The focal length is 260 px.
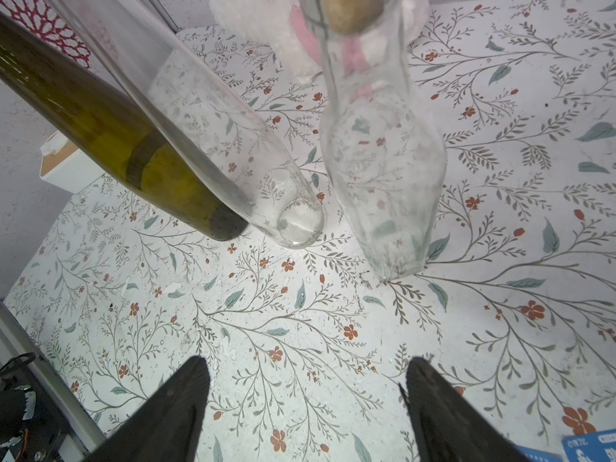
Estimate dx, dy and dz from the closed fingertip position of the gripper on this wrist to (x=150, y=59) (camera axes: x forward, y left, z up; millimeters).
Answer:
(46, 88, 138)

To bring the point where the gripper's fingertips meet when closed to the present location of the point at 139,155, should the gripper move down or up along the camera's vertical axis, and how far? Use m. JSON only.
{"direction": "up", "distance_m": 0.112}

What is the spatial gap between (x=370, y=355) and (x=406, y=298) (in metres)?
0.064

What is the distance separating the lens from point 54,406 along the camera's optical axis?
0.373m

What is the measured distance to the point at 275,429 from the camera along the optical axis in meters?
0.271

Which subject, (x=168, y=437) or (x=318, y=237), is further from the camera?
(x=318, y=237)

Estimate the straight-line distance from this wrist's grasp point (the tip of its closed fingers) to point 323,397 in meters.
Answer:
0.201

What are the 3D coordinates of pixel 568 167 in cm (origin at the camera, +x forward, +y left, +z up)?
(25.9, -26.1, 6.0)

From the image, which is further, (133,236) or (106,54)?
(133,236)

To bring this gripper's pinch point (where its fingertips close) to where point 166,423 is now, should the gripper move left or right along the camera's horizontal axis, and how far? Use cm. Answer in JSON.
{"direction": "left", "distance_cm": 3.8}

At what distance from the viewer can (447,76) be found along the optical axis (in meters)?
0.342

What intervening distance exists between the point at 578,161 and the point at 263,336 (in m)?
0.373

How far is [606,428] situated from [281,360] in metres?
0.268

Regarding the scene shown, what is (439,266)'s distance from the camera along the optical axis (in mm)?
268

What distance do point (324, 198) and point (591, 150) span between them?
0.905ft

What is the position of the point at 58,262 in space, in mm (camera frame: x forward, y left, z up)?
(504, 489, -58)

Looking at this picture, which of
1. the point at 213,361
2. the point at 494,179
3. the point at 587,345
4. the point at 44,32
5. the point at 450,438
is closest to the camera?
the point at 450,438

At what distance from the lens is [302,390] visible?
0.274 metres

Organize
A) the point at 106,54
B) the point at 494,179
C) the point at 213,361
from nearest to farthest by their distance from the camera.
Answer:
1. the point at 106,54
2. the point at 494,179
3. the point at 213,361

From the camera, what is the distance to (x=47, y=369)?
41.3 cm

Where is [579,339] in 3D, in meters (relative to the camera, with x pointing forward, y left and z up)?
(0.215, -0.223, -0.083)

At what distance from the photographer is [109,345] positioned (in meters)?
0.388

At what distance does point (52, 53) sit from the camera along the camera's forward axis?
0.604ft

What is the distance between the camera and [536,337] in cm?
22.5

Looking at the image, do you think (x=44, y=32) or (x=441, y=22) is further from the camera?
(x=44, y=32)

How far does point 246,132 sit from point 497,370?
27.8 cm

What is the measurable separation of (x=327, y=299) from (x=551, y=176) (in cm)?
25.8
